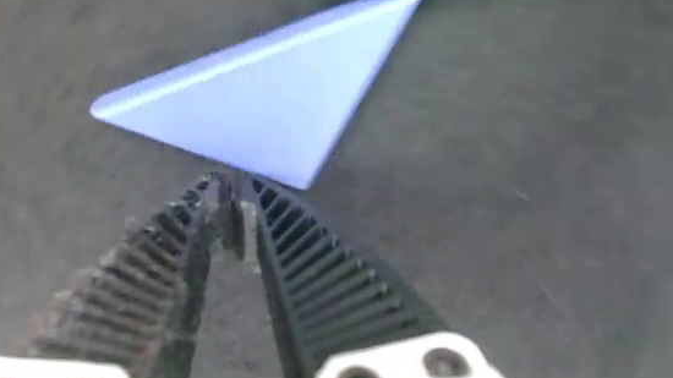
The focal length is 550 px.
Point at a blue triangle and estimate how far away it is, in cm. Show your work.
Location: (258, 110)
Edge pixels: (250, 39), (307, 188)
Apparent span = √((307 − 250)² + (188 − 39)²) = 160 px
Real span ≈ 3.5 cm
Distance = focal length × real span ÷ apparent span = 550 × 3.5 ÷ 160 = 12.0 cm
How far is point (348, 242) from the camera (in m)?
0.10
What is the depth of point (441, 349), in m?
0.08
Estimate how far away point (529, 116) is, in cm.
12.7
